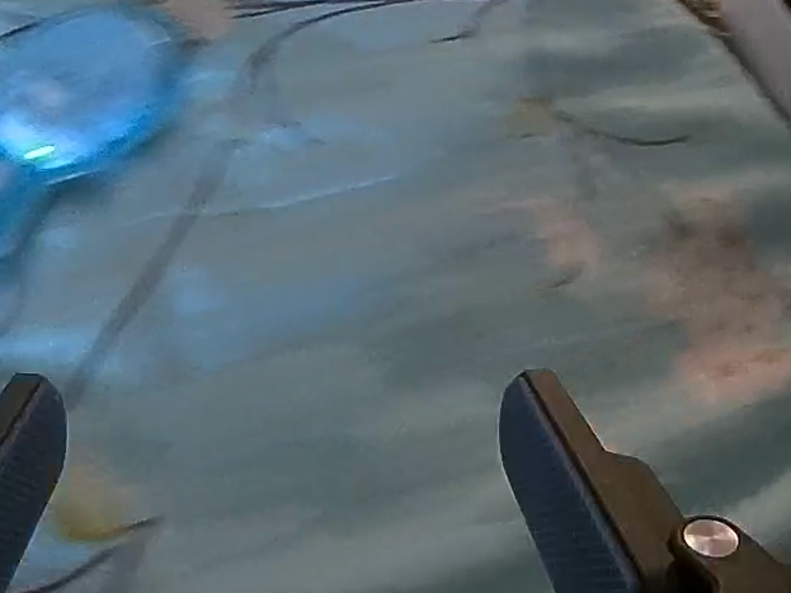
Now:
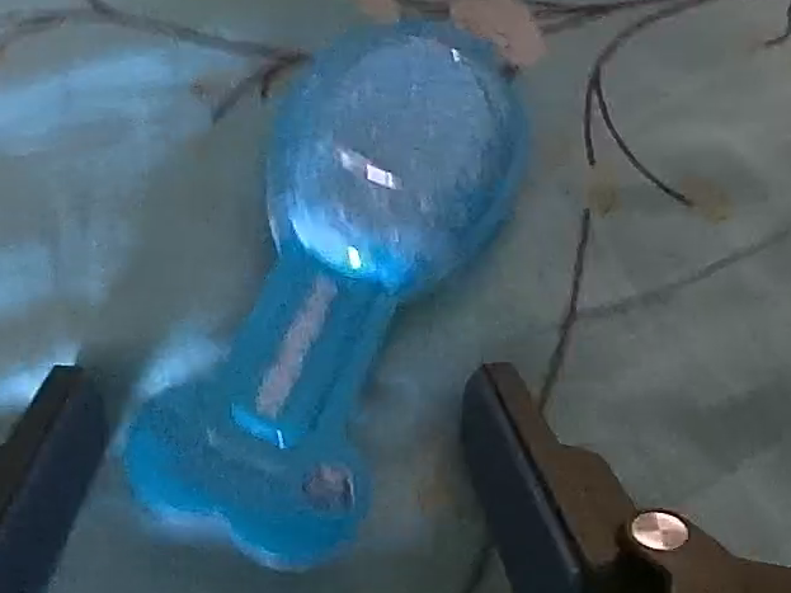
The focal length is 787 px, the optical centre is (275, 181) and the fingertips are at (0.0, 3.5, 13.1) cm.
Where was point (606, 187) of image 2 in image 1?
[252, 129]
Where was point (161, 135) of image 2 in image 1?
out of view
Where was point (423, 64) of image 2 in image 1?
[110, 31]
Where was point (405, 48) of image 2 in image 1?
[102, 20]
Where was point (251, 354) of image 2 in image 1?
out of view
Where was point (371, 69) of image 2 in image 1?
[71, 32]
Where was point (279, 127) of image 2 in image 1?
[1, 66]
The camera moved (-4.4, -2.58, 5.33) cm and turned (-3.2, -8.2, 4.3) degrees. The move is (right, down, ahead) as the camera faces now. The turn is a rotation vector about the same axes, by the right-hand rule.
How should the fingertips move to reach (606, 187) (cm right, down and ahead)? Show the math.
Same point in image 1: (252, 129)
Lens distortion: too large to triangulate
Depth ≈ 14.4 cm
Right of the camera ≈ 6.5 cm
Down from the camera ≈ 0.1 cm
Offset = (right, down, depth) - fingertips = (6.5, 0.1, 14.4) - (0.0, 3.5, 13.1) = (6.5, -3.4, 1.3) cm
Between the fingers? no
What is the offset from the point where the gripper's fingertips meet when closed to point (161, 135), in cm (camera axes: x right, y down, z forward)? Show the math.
Same point in image 1: out of view, so can't triangulate
Depth ≈ 14.9 cm
Right of the camera = (x - centre x) * depth / focal length = (161 - 275) * 14.9 / 787 = -2.2 cm
Down from the camera = (y - centre y) * depth / focal length = (135 - 181) * 14.9 / 787 = -0.9 cm
Offset = (right, down, depth) - fingertips = (-2.2, -0.9, 14.9) - (0.0, 3.5, 13.1) = (-2.2, -4.4, 1.8) cm
Between the fingers? no
